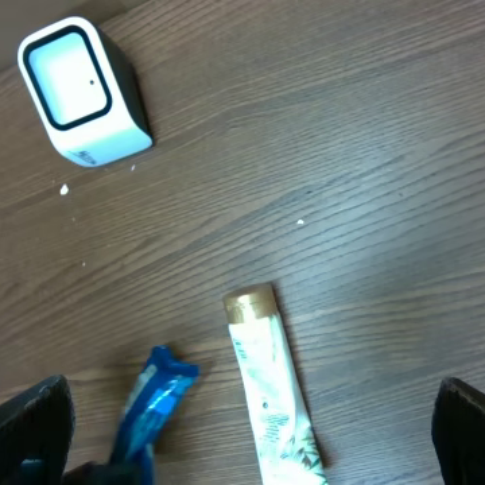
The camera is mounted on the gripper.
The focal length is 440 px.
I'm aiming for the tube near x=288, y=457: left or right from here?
right
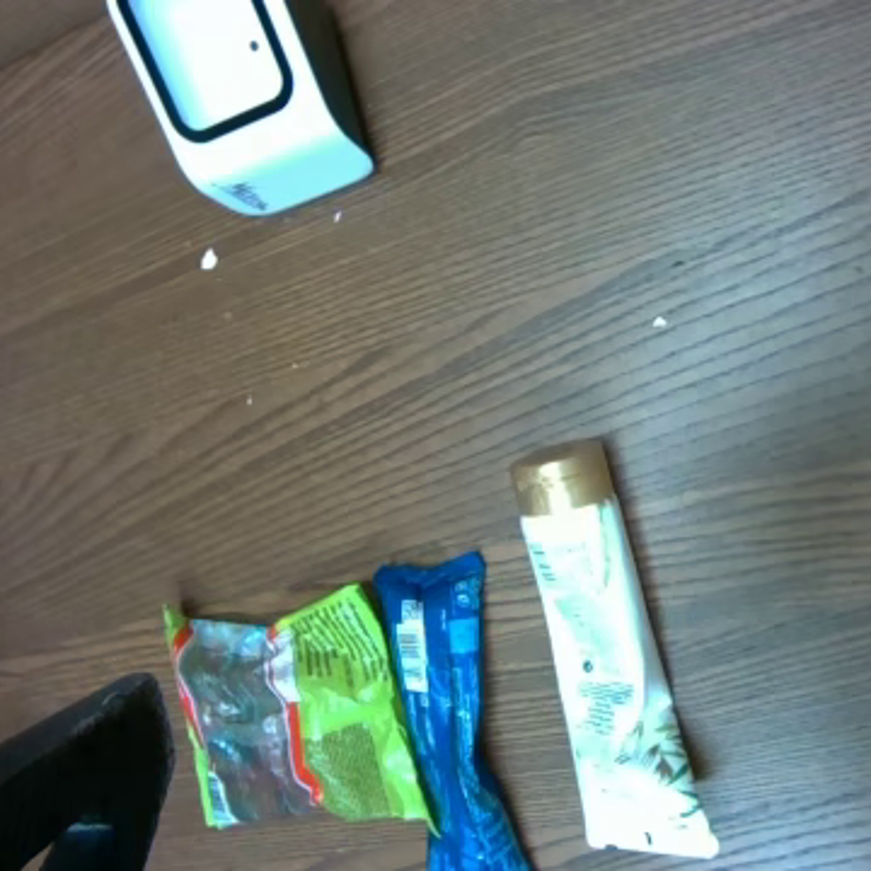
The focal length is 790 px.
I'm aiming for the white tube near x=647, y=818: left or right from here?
right
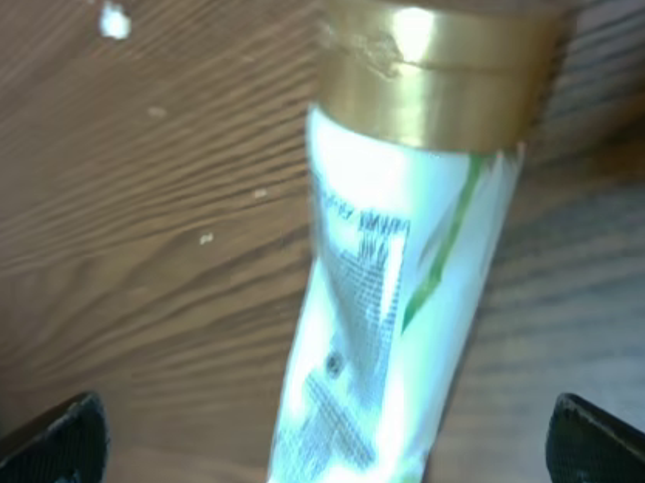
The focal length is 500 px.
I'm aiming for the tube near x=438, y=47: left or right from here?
right
